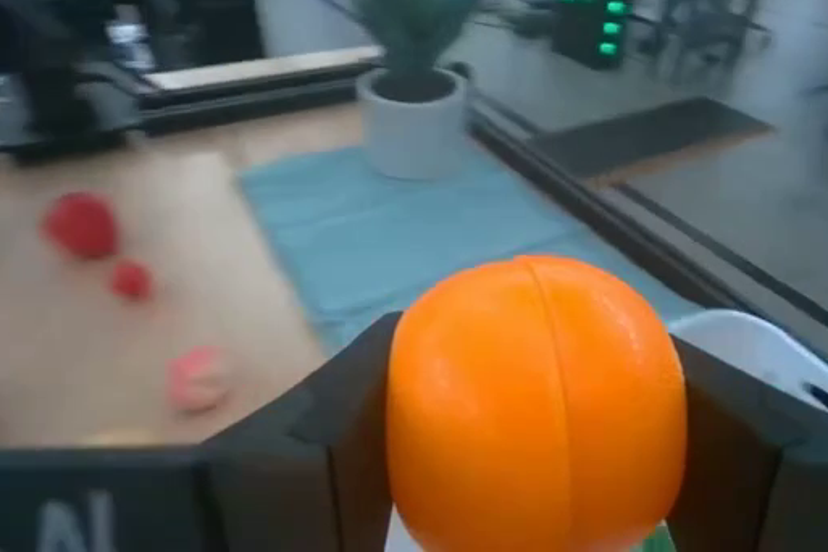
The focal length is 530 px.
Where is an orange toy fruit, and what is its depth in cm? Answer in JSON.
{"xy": [536, 391], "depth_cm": 7.5}
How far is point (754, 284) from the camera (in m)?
1.73
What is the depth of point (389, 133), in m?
0.46
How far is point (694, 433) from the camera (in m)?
0.08
